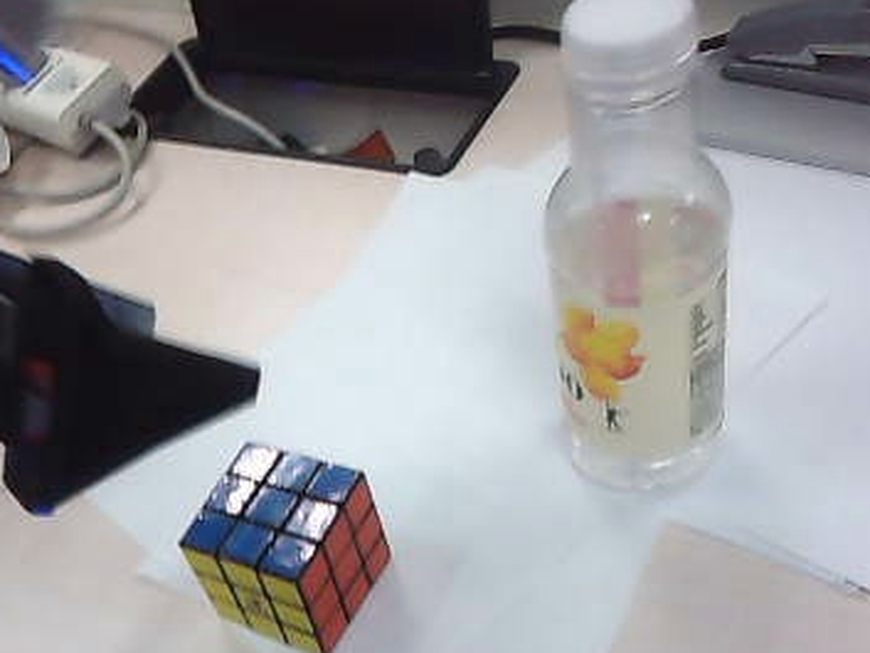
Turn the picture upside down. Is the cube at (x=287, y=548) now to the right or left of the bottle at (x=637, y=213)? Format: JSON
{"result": "right"}
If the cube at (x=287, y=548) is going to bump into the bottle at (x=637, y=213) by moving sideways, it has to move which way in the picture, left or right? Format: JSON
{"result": "right"}
